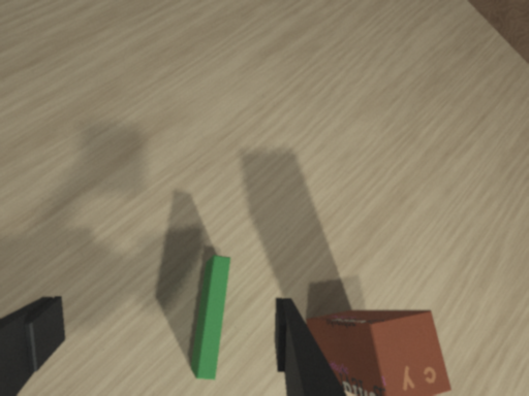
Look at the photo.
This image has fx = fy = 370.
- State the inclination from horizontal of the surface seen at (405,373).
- 0 deg
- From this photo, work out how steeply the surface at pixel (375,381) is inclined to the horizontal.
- 90 deg
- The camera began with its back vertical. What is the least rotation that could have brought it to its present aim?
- 67 deg
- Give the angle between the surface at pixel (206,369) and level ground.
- 0 deg
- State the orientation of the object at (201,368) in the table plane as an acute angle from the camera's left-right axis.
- 84 deg
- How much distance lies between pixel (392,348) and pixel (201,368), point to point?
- 12.0 cm
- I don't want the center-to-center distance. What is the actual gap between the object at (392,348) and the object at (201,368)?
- 7.7 cm
